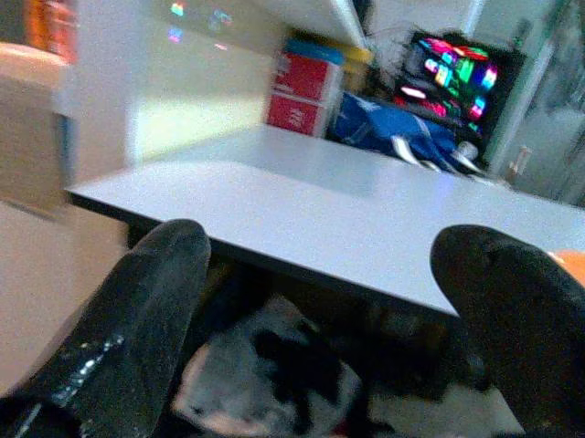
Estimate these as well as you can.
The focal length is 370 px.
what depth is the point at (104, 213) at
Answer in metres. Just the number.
0.383
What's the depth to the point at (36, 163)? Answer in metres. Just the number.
0.537
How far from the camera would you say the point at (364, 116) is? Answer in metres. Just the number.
1.078
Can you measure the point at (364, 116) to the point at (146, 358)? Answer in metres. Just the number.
1.084
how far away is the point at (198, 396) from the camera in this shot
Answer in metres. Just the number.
0.721
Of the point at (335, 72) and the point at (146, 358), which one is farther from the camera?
point at (335, 72)
